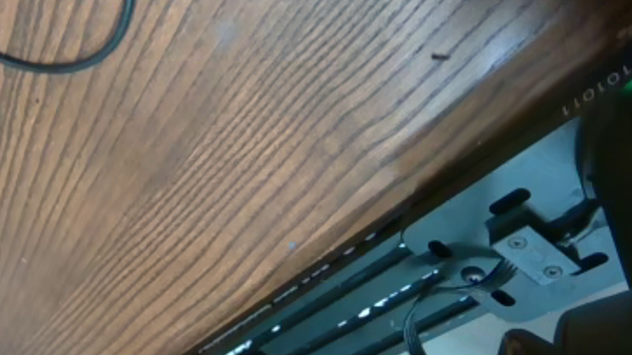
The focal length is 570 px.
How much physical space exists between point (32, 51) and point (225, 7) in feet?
0.34

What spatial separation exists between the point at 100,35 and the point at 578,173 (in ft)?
0.63

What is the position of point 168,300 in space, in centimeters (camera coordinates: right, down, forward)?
(-9.3, 7.7, 34.7)

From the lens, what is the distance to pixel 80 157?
0.29 meters

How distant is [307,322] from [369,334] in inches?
1.27

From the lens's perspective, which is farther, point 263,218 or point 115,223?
point 115,223

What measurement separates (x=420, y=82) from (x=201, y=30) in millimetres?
91

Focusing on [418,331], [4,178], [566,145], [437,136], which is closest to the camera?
[566,145]

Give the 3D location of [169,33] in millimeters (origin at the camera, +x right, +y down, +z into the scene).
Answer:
(-62, -61, 232)

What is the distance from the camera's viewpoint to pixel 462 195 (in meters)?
0.23

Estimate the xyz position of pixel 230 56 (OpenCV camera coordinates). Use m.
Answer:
(-0.036, -0.051, 0.235)

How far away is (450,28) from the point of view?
0.21m

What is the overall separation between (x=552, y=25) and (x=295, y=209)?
5.37 inches

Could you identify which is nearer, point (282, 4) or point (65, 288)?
point (282, 4)

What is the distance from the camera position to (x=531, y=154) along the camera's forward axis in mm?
191

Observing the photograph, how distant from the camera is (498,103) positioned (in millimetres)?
229

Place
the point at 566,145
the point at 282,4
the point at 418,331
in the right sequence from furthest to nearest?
1. the point at 418,331
2. the point at 282,4
3. the point at 566,145

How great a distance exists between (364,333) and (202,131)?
0.436ft

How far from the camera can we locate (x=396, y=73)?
22.8 centimetres

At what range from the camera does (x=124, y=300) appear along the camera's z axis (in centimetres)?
35.8

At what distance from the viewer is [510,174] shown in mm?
206

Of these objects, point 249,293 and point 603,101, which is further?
point 249,293

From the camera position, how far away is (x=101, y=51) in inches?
9.57
